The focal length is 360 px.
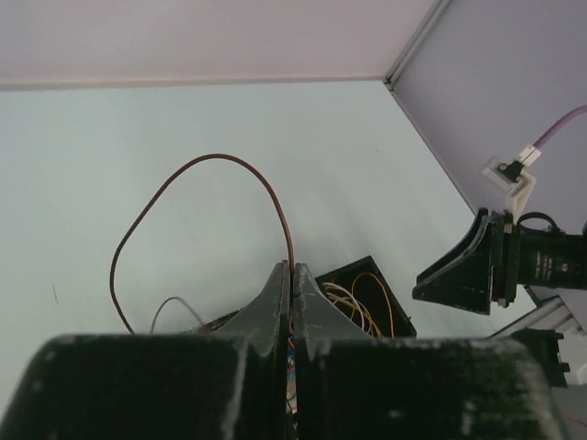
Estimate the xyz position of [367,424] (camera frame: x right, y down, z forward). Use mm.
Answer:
(6, 17, 29)

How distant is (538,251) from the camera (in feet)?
1.173

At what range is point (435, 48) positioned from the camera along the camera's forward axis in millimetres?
946

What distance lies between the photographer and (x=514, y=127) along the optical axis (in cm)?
82.0

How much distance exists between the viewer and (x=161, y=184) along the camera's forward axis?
625mm

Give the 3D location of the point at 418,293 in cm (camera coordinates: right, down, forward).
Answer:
(14.3, 8.4, 41.1)

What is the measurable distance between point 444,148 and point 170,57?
0.723 meters

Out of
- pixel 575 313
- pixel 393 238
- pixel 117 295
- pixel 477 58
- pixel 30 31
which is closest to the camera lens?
pixel 117 295

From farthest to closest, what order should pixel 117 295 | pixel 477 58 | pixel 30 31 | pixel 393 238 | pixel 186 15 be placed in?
pixel 477 58
pixel 393 238
pixel 186 15
pixel 30 31
pixel 117 295

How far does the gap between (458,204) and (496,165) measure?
53.8cm

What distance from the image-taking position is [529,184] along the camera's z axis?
360 millimetres

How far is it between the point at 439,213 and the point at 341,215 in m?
0.265

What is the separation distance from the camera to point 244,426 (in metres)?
0.040

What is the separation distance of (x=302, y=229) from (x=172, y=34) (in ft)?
1.431

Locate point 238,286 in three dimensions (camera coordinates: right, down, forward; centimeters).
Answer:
(-8.8, 10.7, 58.2)

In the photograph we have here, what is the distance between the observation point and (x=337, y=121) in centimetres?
87.1

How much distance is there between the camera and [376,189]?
2.625 ft

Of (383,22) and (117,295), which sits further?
(383,22)

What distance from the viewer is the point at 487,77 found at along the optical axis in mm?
847

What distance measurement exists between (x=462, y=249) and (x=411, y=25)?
74.3 cm

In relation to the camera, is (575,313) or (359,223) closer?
(359,223)

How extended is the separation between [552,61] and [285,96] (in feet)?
1.849

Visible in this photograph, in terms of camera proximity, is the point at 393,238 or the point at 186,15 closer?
the point at 186,15
